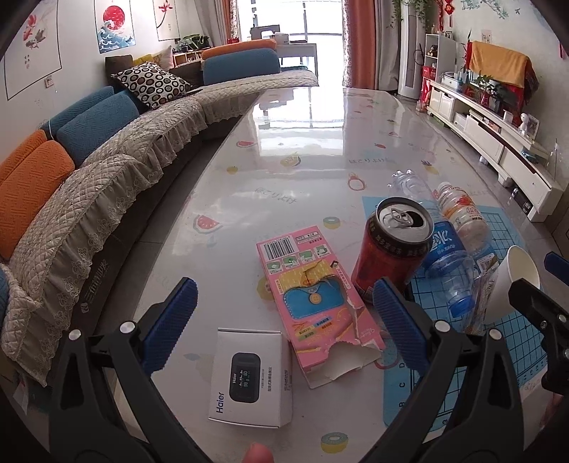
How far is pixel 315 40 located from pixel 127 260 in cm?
380.4

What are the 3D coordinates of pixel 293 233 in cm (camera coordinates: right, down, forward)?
(1.0, 1.3, 28.1)

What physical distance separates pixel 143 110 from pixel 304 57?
5.792ft

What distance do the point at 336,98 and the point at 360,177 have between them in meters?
0.641

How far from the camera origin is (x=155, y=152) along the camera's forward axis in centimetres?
91.4

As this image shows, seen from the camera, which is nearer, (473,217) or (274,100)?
(473,217)

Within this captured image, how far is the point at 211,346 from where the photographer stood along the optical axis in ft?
0.675

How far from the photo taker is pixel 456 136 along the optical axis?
5.239ft

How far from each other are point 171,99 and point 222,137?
0.689m

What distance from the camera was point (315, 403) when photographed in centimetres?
15.8

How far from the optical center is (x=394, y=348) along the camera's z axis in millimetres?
187

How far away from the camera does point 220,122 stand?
4.663ft

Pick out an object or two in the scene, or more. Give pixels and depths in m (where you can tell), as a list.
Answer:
- white Haier box (251, 379): 0.149 m
- long sofa (89, 167)
- open red can (393, 249): 0.157 m
- white TV cabinet (498, 142)
- torn pink box (317, 303): 0.222 m

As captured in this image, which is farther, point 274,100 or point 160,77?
point 160,77

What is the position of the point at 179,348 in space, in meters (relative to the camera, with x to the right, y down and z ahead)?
(-0.122, 0.144, 0.202)

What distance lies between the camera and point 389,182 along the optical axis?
38.3 cm

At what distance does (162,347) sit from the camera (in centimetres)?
6.6

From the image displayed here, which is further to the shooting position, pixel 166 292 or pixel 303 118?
pixel 303 118
